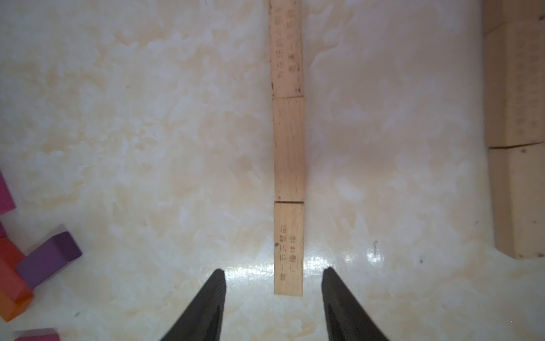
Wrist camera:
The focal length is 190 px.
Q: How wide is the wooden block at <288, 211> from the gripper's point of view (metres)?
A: around 0.024 metres
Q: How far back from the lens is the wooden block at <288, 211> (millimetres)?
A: around 154 millimetres
